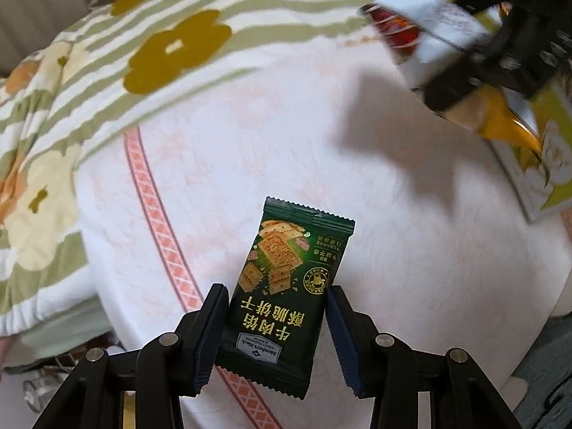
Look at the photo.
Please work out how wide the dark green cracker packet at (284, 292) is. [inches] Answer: Roughly 1.6 in.
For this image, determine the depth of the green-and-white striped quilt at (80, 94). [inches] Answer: About 17.5 in from the camera.
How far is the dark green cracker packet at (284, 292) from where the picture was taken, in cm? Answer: The camera is 11.1 cm from the dark green cracker packet at (284, 292).
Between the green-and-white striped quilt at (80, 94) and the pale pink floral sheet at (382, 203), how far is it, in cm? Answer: Around 70.7 cm, point to point.
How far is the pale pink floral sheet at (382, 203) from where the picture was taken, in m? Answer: It's roughly 0.193 m from the lens.
